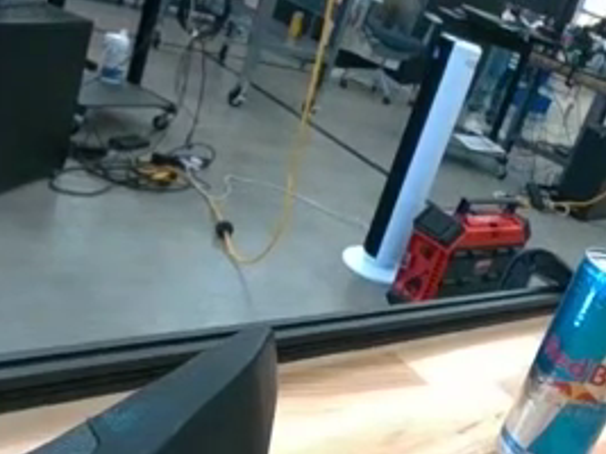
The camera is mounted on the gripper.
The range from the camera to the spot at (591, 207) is 428.3 centimeters.
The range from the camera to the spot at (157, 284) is 215.0 centimeters.
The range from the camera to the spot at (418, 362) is 49.6 centimeters.
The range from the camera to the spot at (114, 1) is 404.0 centimeters.
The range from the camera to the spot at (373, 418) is 42.2 centimeters.
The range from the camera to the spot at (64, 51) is 242.4 centimeters.
